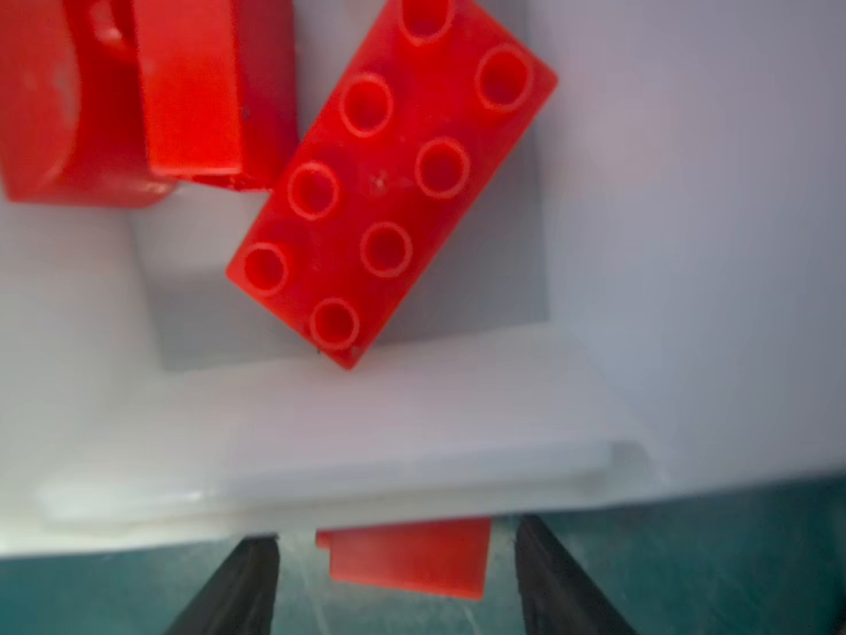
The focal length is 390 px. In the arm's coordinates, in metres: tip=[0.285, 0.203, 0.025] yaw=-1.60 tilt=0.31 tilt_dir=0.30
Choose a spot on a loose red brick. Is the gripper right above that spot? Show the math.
Loose red brick: at (410, 557)
Going straight down, the gripper lands at: (383, 534)
Offset right in the image ≈ 0.006 m
Offset up in the image ≈ -0.006 m
Image right, in the arm's axes = (cos(yaw), sin(yaw)) = (cos(-1.60), sin(-1.60)) = (-0.029, -1.000)
Image up, in the arm's axes = (-sin(yaw), cos(yaw)) = (1.000, -0.029)
Move = offset right × image right + offset up × image up = 0.006 × (-0.029, -1.000) + (-0.006) × (1.000, -0.029) = (-0.006, -0.006) m
Goal = tip + move = (0.285, 0.203) + (-0.006, -0.006) = (0.279, 0.197) m
Length of the move = √((-0.006)² + (-0.006)²) = 0.008 m
Lined up (within 0.02 m)? 0.008 < 0.02, so yes
